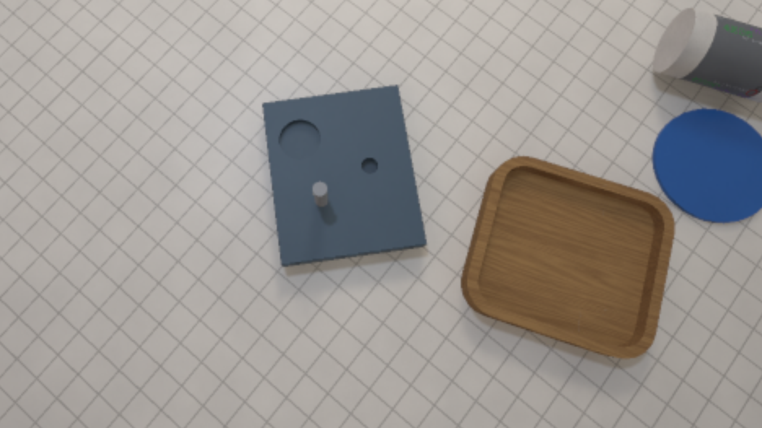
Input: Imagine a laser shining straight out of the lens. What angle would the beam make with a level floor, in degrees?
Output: 79
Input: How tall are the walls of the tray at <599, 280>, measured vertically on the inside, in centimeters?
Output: 1.2
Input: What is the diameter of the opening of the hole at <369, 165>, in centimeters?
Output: 1.2
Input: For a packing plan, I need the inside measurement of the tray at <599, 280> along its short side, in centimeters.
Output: 10.3
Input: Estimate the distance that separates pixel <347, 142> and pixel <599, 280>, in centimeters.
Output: 20.5
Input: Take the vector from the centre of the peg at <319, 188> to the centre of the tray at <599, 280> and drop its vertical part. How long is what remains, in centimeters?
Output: 17.8
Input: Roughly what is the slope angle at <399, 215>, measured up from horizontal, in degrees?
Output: 0
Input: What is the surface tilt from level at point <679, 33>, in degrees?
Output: 90
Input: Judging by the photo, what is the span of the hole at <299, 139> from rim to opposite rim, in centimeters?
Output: 3.1
